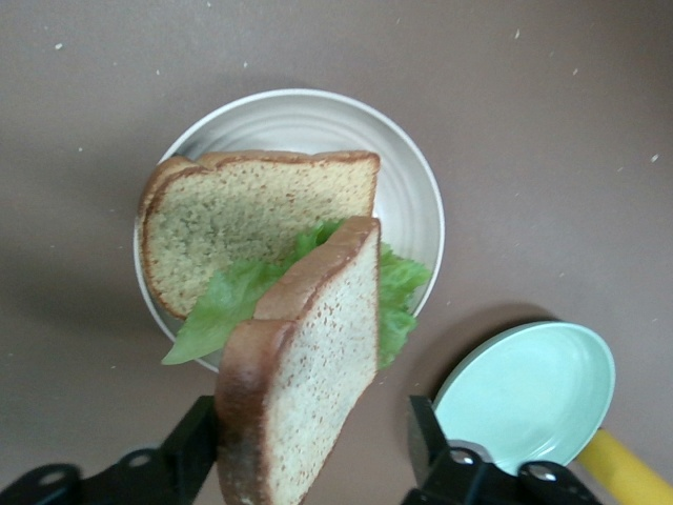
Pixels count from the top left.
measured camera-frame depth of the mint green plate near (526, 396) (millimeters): 400
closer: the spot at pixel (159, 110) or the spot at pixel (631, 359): spot at pixel (159, 110)
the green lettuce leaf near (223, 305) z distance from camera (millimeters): 227
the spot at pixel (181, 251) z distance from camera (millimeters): 227
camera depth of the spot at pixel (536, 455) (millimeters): 423
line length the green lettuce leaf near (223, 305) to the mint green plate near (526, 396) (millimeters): 322
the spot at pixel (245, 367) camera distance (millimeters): 126
